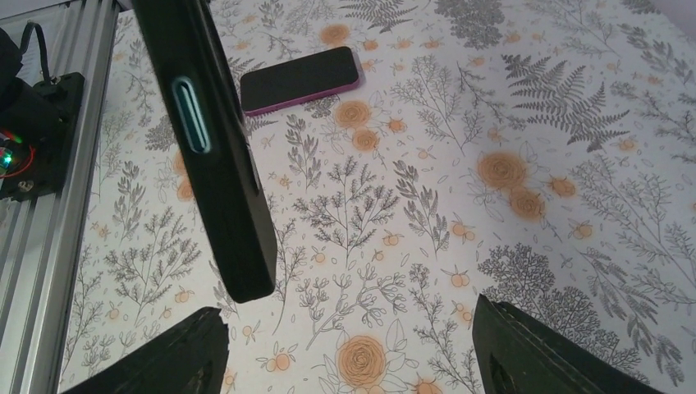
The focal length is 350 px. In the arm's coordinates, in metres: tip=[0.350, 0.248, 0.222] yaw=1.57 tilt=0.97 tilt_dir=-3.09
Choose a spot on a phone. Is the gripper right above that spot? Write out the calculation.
Phone: pixel (318, 75)
Spot straight below the gripper: (380, 376)
Gap right in the image ≈ -0.065 m
Gap up in the image ≈ 0.329 m
Image right, in the arm's axes = (cos(yaw), sin(yaw)) = (cos(1.57), sin(1.57)) = (0.001, 1.000)
Image up, in the arm's axes = (-sin(yaw), cos(yaw)) = (-1.000, 0.001)
Move = gap right * image right + gap up * image up = -0.065 * (0.001, 1.000) + 0.329 * (-1.000, 0.001) = (-0.329, -0.065) m
New position = tip + move = (0.350, 0.248) + (-0.329, -0.065) = (0.021, 0.183) m
Distance to move = sqrt((-0.329)^2 + (-0.065)^2) = 0.335 m
Lined up (within 0.02 m)? 0.335 >= 0.02, so no
